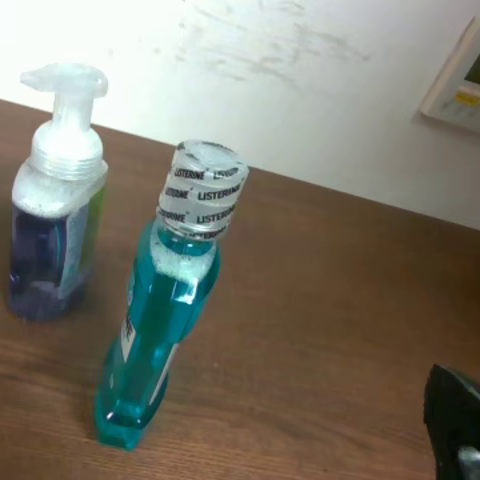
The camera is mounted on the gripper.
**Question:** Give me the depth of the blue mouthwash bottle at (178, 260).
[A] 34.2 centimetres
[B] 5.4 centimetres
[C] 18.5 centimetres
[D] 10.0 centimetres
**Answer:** C

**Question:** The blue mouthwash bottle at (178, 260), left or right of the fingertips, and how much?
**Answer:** left by 0.3 centimetres

